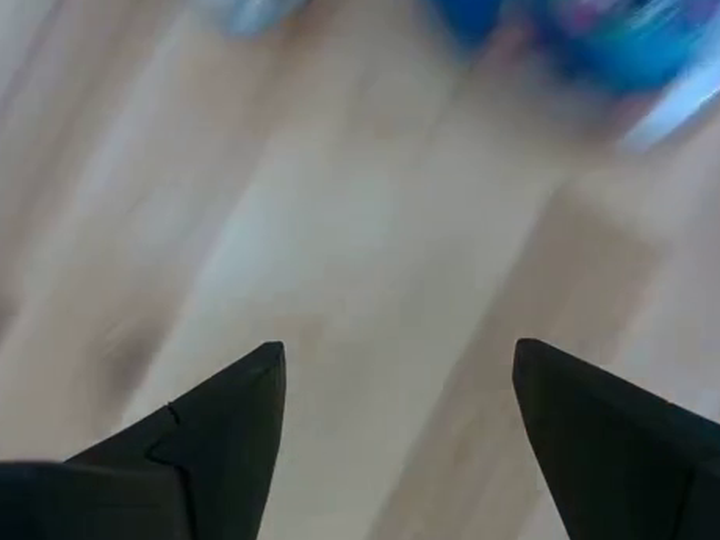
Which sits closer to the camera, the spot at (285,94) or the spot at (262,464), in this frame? the spot at (262,464)
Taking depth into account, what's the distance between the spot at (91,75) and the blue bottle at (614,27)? 6.3 in
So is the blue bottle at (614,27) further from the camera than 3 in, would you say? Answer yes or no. yes
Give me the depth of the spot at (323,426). 6.4 in
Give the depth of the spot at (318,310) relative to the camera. 6.4 in
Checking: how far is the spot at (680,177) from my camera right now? 6.8 in
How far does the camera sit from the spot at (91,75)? 6.1 in
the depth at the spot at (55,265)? 6.1 in
